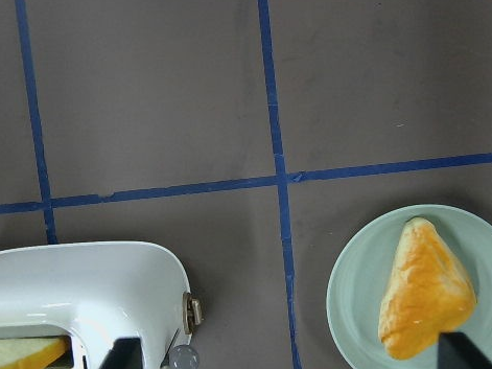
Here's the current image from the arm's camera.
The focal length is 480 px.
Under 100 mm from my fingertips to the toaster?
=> no
